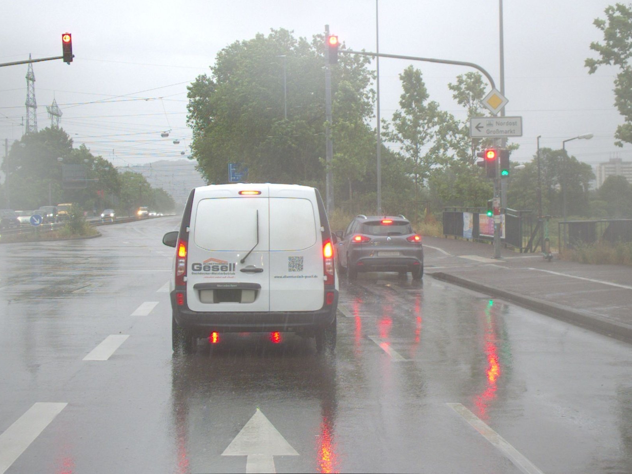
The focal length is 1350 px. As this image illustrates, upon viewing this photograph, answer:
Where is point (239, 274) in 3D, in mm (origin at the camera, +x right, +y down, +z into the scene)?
(-776, 379, 13642)

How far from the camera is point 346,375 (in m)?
13.7

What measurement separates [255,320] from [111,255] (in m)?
1.59

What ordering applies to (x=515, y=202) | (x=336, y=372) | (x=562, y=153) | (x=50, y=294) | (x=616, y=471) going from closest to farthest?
(x=616, y=471) < (x=336, y=372) < (x=562, y=153) < (x=515, y=202) < (x=50, y=294)

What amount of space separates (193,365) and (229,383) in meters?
0.41

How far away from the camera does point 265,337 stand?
13650 mm

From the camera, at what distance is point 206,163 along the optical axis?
1368 cm

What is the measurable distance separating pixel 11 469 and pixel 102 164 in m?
5.94

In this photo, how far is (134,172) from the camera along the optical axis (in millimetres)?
13603

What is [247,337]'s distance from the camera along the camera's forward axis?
538 inches

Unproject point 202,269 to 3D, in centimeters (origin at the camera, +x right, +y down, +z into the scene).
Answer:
(-114, 33, 1365)

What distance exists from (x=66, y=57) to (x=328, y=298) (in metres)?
27.0

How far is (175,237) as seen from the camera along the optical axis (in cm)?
1365

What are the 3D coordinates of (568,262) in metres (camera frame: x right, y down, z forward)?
(6.52, 0.65, 34.98)

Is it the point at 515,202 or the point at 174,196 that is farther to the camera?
the point at 515,202

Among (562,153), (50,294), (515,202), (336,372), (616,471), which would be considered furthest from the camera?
(50,294)

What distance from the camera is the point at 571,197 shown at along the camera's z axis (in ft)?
129

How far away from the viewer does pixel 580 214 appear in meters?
39.2

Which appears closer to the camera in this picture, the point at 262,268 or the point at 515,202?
the point at 262,268

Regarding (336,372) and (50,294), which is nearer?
(336,372)

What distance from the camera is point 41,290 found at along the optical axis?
64234mm

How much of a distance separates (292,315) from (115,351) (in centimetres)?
207

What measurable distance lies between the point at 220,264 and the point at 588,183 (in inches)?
1068
